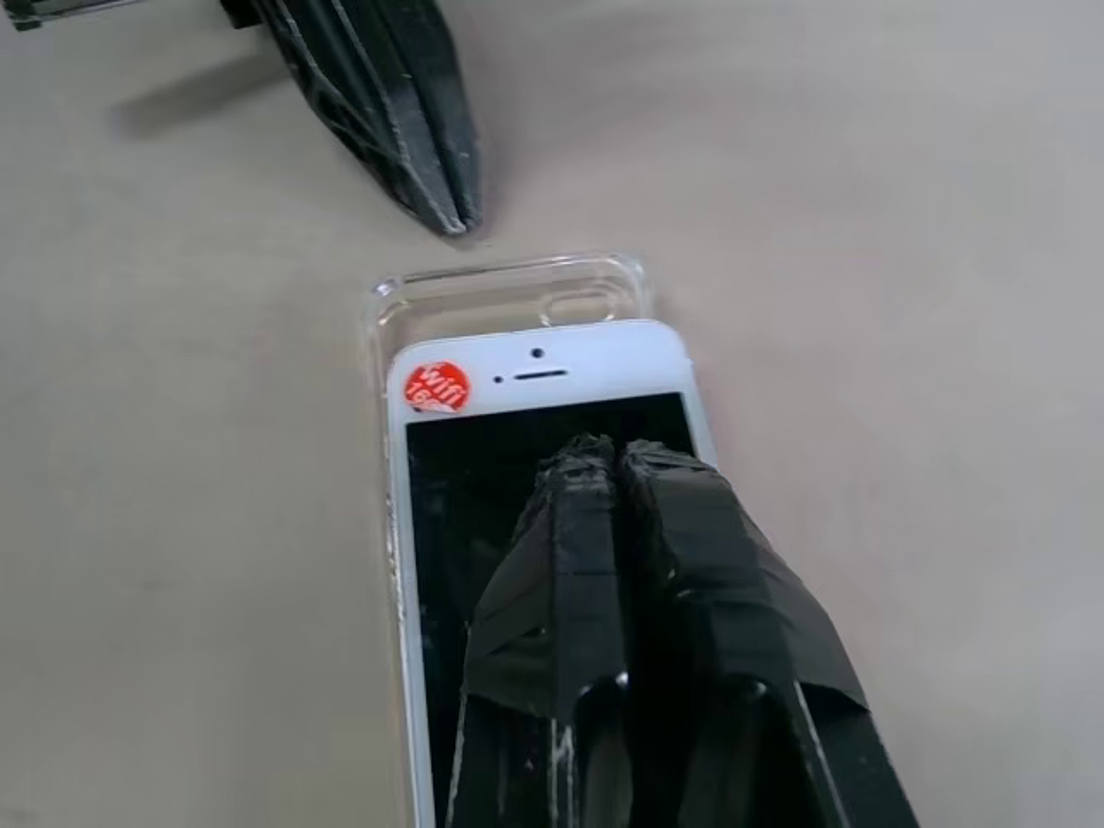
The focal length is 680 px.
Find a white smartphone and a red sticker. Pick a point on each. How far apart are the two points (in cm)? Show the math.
White smartphone: pixel (480, 406), depth ≈ 11.8 cm
Red sticker: pixel (439, 387), depth ≈ 11.8 cm
Difference across the image ≈ 0.8 cm
Depth difference = 11.8 - 11.8 = 0.0 cm
Total distance = √(difference across the image² + depth difference²) = √(0.8² + 0.0²) = 0.8 cm
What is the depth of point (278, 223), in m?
0.141
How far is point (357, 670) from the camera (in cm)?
10.9
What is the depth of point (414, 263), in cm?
13.9
